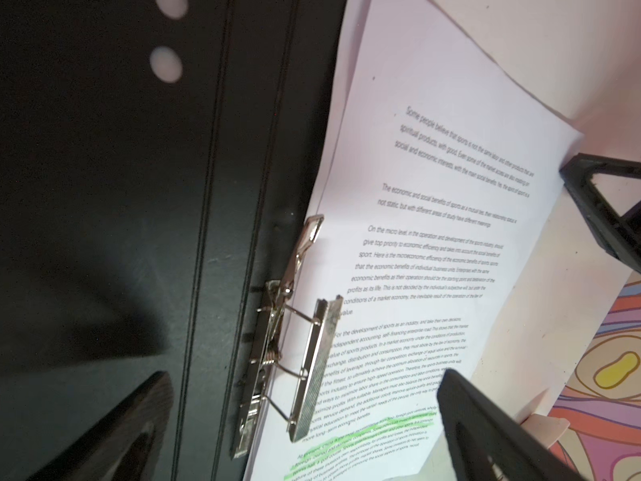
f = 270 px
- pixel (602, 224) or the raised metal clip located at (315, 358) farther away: Pixel (602, 224)
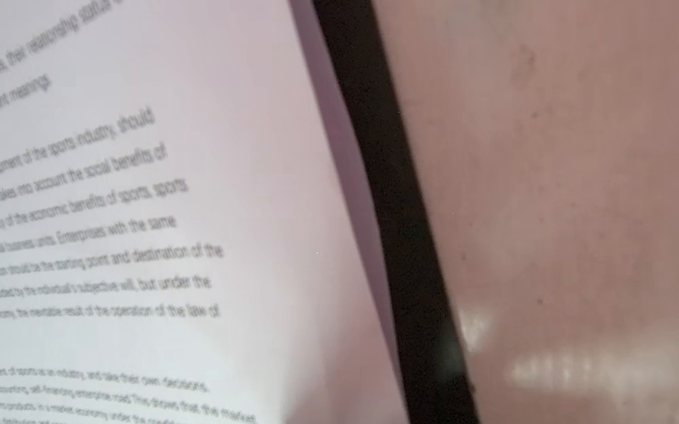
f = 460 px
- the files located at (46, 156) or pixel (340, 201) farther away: The files located at (46, 156)
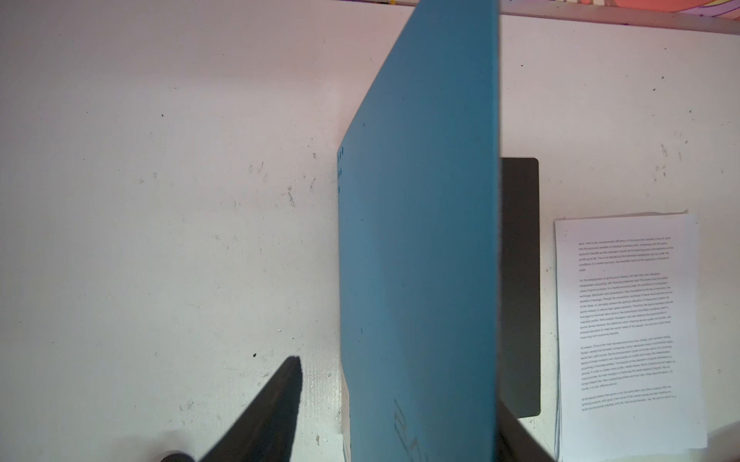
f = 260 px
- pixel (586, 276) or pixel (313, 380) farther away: Pixel (586, 276)
